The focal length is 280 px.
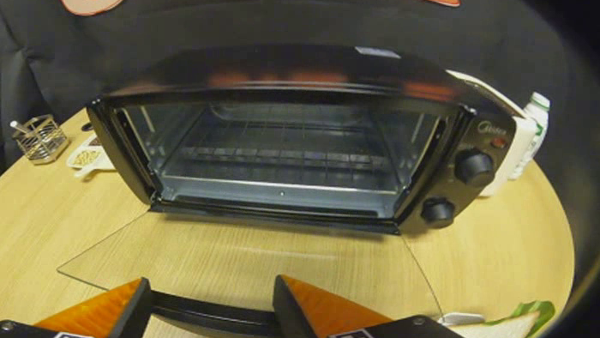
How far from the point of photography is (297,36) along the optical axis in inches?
23.20

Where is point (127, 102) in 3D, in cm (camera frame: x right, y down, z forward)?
(-14.2, -6.9, 20.1)

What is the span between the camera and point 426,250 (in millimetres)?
300

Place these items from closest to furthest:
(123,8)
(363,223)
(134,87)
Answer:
1. (134,87)
2. (363,223)
3. (123,8)

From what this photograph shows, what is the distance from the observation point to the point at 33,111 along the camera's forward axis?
746 mm

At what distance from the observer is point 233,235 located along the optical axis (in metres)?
0.312

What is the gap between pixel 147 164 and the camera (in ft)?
0.906

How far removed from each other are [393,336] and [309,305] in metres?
0.045

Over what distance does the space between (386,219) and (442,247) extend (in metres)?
0.098

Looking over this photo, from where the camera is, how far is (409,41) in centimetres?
56.3

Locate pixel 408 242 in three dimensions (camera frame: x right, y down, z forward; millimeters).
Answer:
(134, 93, 308)

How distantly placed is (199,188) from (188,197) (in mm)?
19

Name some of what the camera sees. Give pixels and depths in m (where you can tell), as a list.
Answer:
- black toaster oven (292, 141)
- white bottle (531, 125)
- small wire basket (40, 137)
- light wooden table (26, 244): 0.285 m

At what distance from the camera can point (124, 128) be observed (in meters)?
0.223

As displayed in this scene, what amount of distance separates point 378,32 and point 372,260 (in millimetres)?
550

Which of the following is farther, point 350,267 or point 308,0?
point 308,0

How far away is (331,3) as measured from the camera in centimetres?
51.8

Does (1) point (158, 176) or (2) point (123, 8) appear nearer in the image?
(1) point (158, 176)
